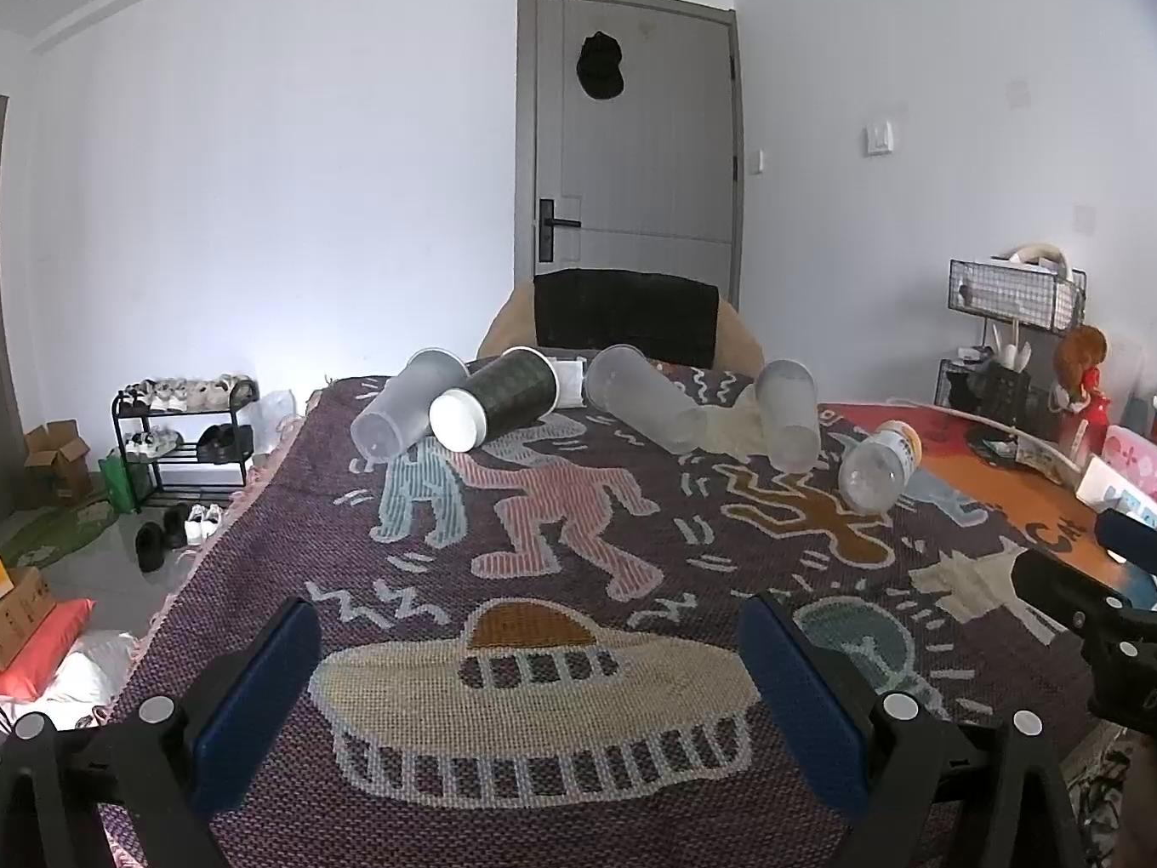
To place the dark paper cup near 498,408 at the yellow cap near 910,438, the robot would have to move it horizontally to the right in the image.
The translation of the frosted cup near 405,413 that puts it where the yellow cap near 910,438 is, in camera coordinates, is 0.494 m right, 0.025 m down and 0.083 m back.
